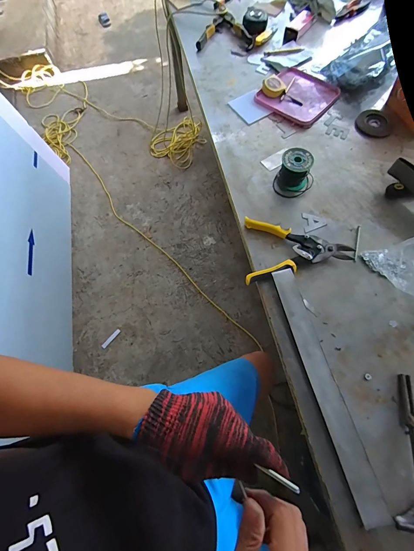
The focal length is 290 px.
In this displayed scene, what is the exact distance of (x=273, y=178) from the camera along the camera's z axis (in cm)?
72.6

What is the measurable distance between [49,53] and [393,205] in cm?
244.1

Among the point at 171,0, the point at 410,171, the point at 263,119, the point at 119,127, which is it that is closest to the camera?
the point at 410,171

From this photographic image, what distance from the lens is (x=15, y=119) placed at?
1.43 meters

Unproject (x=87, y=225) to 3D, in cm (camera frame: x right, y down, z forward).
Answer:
(-64.8, -27.0, 159.5)

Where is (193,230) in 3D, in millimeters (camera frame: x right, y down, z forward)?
(-73, -240, 1564)

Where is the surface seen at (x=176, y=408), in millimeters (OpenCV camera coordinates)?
(-34, 146, 323)

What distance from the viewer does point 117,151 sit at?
1.80 meters

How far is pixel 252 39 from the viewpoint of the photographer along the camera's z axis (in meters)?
0.94

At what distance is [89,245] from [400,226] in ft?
4.52

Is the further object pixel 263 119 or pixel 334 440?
pixel 263 119

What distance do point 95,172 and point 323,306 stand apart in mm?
1655

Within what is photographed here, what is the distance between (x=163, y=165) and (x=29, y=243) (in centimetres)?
89.4

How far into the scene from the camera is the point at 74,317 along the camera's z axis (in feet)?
4.58

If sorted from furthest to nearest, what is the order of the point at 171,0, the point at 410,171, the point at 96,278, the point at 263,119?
1. the point at 96,278
2. the point at 171,0
3. the point at 263,119
4. the point at 410,171

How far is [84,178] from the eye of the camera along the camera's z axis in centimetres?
172.2

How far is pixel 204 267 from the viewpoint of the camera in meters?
1.46

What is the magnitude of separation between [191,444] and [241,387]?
0.37m

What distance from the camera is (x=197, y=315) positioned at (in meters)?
1.37

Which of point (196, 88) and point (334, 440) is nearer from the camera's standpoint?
point (334, 440)

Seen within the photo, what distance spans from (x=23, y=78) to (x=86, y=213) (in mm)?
1199

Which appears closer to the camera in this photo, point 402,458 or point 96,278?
point 402,458

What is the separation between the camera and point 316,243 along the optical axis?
624 millimetres
